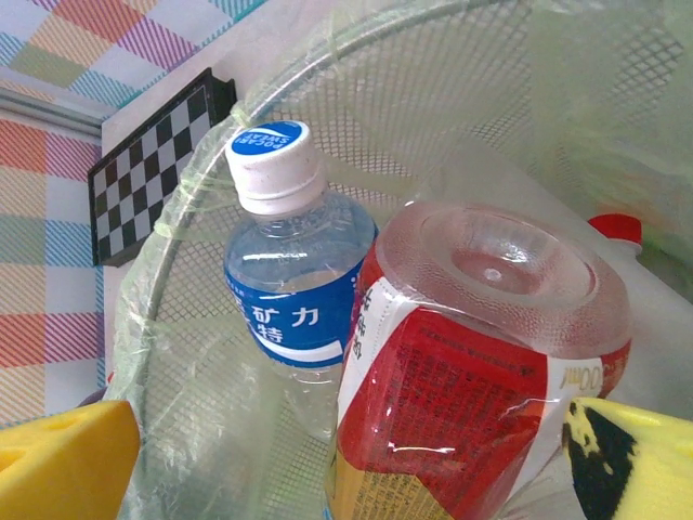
closer to viewer point [662, 393] vs point [114, 222]: point [662, 393]
depth of point [270, 437]: 20.8cm
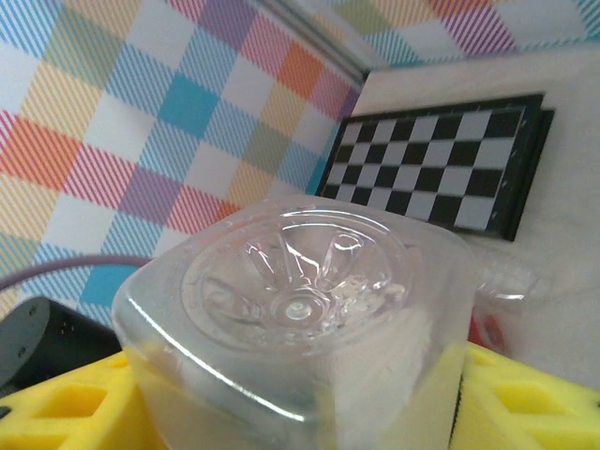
closer to viewer point [358, 81] vs point [192, 25]: point [192, 25]
depth of point [473, 215]: 45.5cm
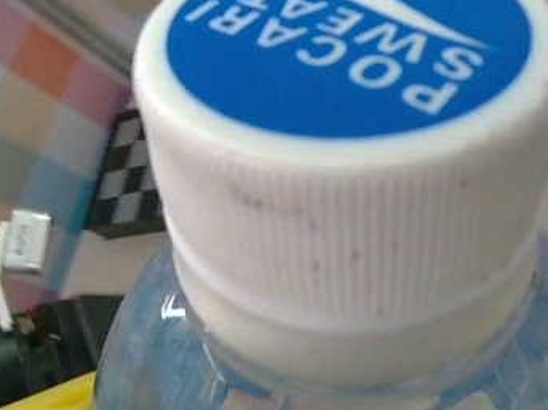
closer to viewer point [155, 236] vs point [186, 329]: point [186, 329]
depth of point [339, 166]: 4.9cm
